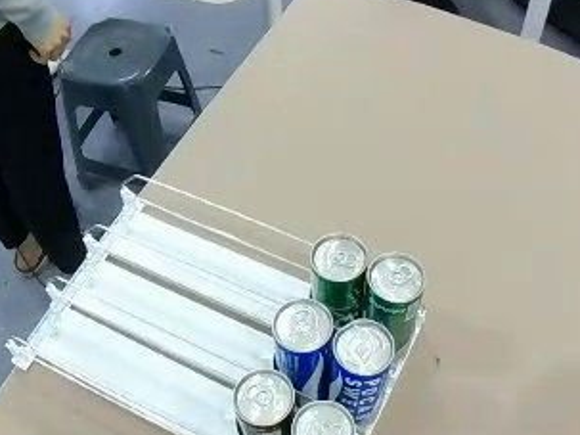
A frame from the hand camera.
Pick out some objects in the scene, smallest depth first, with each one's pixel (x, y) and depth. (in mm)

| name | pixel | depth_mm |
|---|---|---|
| blue soda can | [362, 349] | 567 |
| blue soda can | [301, 330] | 577 |
| green soda can | [395, 282] | 596 |
| green soda can | [337, 261] | 609 |
| gray plastic stool | [123, 69] | 1626 |

